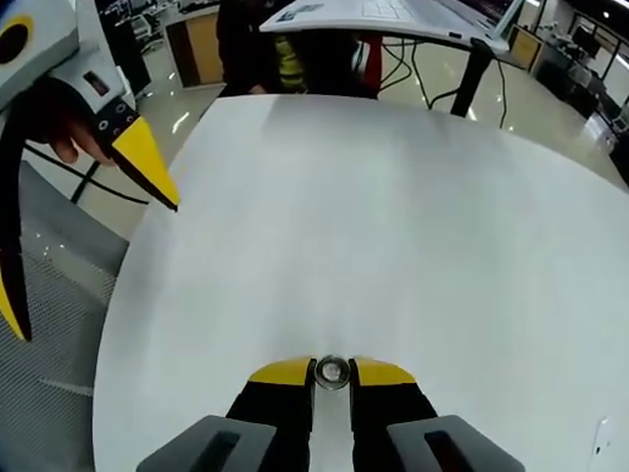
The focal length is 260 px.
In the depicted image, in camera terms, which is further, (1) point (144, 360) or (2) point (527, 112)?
(2) point (527, 112)

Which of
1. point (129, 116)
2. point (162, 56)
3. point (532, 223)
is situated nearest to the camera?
point (129, 116)

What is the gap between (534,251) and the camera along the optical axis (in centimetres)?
20.8

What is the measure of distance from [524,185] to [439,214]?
0.535ft

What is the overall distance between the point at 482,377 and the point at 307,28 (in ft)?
1.171

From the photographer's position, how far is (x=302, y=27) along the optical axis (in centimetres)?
19.7

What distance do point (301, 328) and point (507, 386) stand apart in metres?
0.188

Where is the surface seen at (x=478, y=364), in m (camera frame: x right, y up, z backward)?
(0.133, -0.104, -0.161)

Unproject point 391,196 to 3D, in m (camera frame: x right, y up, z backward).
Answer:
(0.076, 0.039, -0.244)

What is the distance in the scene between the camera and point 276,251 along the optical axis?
8.60 inches

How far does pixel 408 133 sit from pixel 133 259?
1.151ft

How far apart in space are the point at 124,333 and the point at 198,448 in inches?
8.24

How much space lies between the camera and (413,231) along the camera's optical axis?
0.224m

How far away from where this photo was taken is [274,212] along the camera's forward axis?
0.239 m

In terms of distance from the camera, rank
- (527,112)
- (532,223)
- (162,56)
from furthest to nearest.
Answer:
1. (162,56)
2. (527,112)
3. (532,223)

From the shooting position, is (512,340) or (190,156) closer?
(512,340)

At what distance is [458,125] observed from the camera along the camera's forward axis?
31.2 centimetres

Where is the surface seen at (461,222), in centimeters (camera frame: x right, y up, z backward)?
(14.6, 1.5, -22.8)

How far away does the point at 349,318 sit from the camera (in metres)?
0.188

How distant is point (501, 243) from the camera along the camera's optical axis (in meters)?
0.214

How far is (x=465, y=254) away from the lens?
0.691 feet

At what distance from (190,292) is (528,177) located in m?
0.431

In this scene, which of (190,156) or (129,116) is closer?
(129,116)
